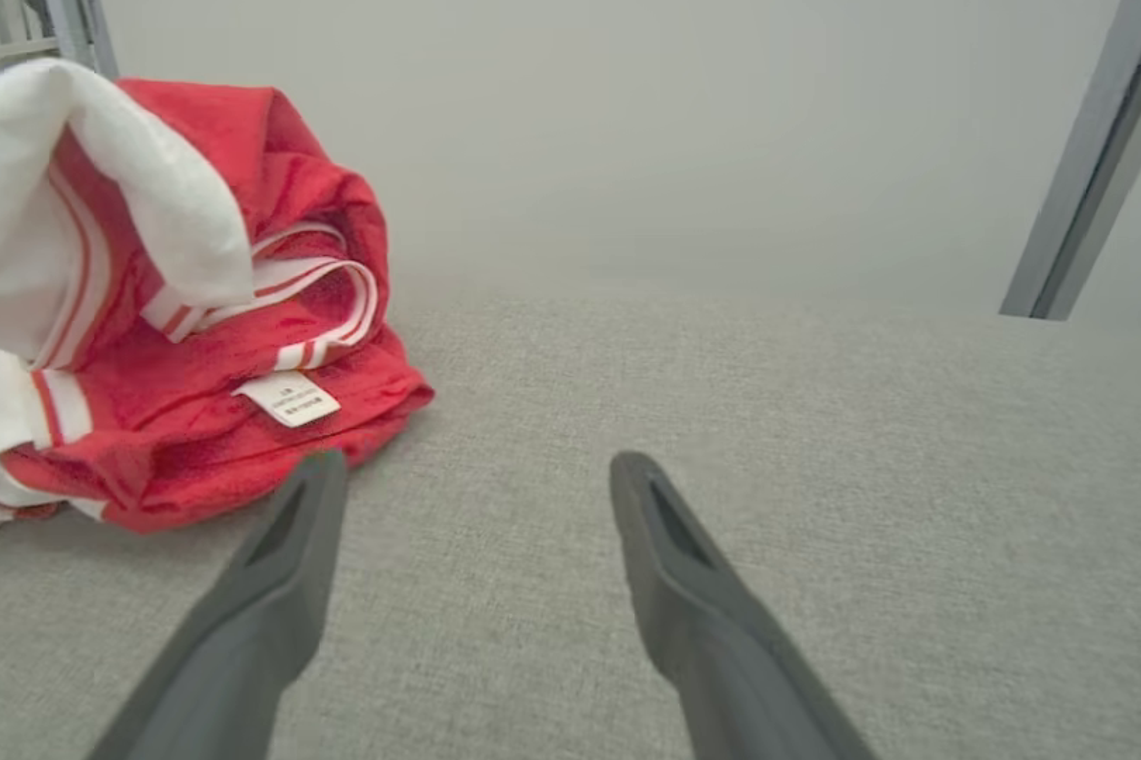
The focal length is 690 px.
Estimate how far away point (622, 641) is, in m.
0.20
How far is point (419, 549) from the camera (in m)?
0.24
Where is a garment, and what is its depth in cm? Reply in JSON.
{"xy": [139, 299], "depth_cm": 24.0}
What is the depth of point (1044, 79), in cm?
54.9
